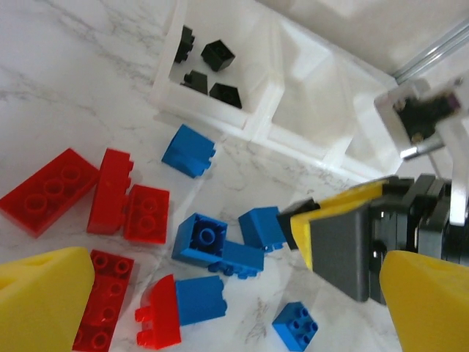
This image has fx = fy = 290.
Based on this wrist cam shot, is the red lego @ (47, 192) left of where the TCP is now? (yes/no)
Yes.
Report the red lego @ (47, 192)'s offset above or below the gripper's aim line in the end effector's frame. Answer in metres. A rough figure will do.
0.04 m down.
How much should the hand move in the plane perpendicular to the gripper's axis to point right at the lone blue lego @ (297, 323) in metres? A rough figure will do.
0.06 m to the right, then 0.18 m down.
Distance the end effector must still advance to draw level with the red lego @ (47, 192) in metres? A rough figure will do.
0.10 m.
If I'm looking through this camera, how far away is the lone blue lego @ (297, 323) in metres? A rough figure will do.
0.27 m.
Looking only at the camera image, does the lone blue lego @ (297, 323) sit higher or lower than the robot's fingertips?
Lower.
